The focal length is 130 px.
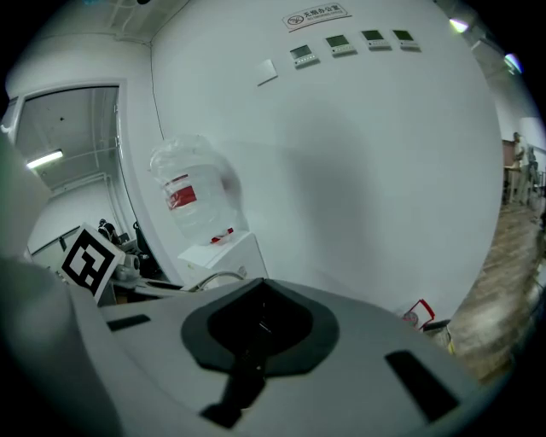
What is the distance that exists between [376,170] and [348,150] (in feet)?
0.33

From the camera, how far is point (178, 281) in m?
0.85

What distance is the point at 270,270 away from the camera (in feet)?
2.14

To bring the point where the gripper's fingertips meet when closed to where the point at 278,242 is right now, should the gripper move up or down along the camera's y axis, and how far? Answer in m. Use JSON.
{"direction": "down", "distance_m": 0.059}

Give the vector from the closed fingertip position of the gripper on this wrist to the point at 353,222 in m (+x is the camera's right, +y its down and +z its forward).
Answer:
(0.283, -0.036, 0.274)

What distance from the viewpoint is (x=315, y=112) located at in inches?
12.24

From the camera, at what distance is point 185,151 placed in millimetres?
344

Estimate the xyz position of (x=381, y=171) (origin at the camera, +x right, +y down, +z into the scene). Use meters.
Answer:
(0.320, -0.132, 0.288)

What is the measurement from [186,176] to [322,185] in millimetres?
445

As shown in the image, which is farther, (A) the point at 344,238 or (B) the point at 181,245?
(B) the point at 181,245

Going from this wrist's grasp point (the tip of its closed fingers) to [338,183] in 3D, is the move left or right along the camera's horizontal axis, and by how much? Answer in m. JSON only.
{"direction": "right", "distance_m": 0.218}

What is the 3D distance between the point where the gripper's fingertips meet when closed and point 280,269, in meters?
0.56

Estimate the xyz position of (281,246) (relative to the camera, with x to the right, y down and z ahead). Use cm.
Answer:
(5.0, 12.8, 56.1)

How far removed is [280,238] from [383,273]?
17.50 inches

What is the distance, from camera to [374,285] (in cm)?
40.8

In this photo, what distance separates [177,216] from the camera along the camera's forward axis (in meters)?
0.42

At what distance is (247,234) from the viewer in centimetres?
57.0

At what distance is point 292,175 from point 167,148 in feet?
1.43

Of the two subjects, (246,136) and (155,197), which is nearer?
(246,136)

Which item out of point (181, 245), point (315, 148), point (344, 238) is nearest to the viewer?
point (315, 148)

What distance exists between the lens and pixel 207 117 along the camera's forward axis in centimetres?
47.2

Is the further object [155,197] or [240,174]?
[155,197]

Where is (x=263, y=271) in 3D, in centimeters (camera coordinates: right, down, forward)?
(-3.5, 28.8, 64.9)

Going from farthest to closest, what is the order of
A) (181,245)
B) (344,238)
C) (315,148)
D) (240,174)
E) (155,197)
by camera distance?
(181,245)
(155,197)
(240,174)
(344,238)
(315,148)

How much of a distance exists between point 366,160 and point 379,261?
35.6cm

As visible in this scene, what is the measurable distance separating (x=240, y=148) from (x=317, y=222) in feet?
1.35

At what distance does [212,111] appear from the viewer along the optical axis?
1.482ft
